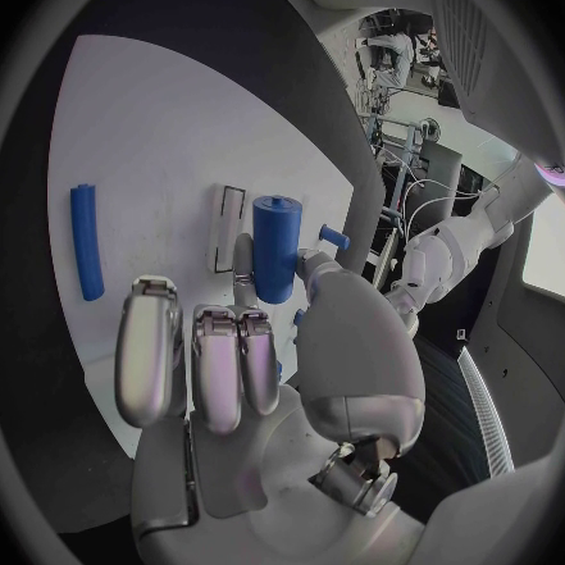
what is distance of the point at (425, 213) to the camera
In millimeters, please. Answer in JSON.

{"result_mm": 1044}

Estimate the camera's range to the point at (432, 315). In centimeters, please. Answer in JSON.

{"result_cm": 231.4}

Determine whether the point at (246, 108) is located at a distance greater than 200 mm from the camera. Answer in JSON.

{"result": false}

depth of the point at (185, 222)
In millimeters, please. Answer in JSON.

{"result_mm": 109}

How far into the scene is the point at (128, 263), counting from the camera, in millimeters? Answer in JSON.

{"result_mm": 85}

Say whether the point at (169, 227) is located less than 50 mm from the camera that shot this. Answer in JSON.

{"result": false}

